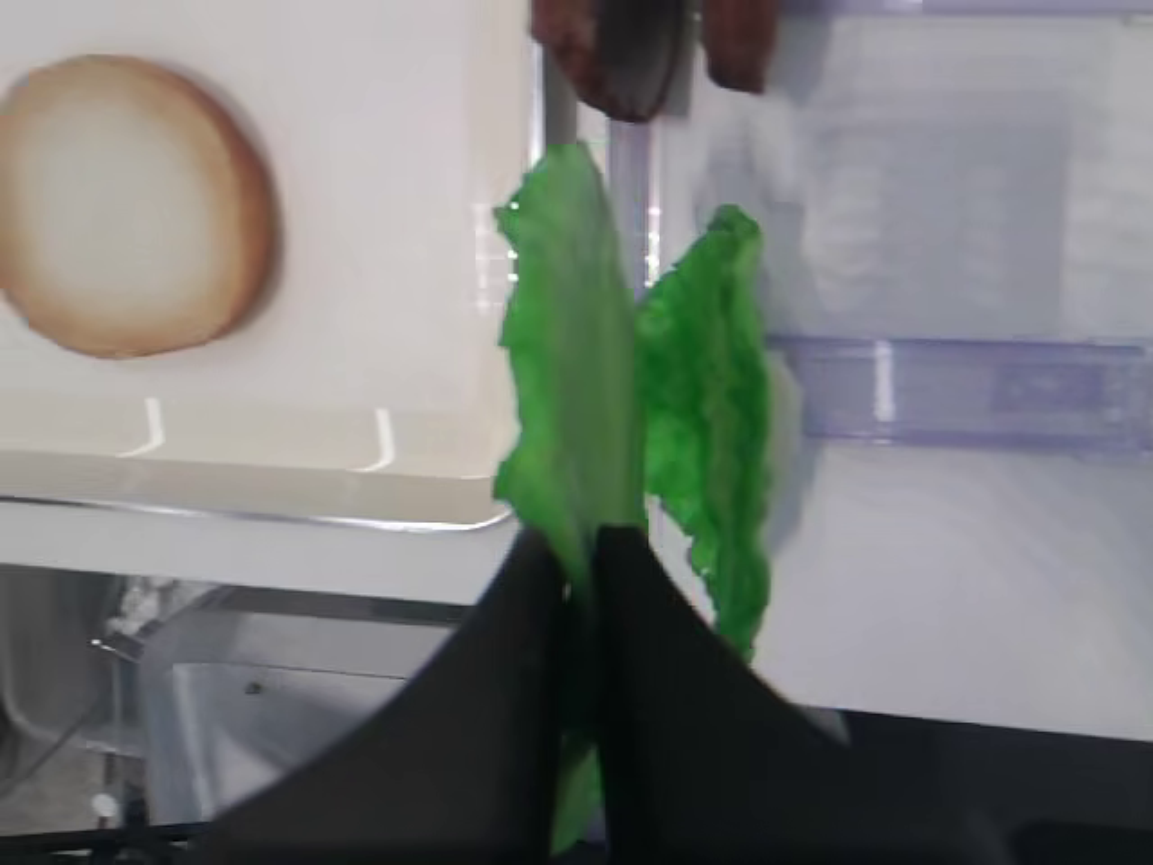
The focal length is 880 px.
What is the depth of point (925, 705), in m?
0.305
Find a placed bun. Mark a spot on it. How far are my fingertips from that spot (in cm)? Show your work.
Where the fingertips would meet: pixel (578, 585), depth ≈ 12.2 cm
Placed bun: pixel (137, 215), depth ≈ 27.8 cm
Ahead = object depth - fingertip depth = 27.8 - 12.2 = 15.6 cm
Right of the fingertips ≈ -13.9 cm
Down from the fingertips ≈ -8.5 cm
Straight-line distance = sqrt(ahead^2 + right^2 + down^2) = sqrt(15.6^2 + (-13.9)^2 + (-8.5)^2) = 22.6 cm
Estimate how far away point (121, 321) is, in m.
0.287
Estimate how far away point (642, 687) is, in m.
0.078
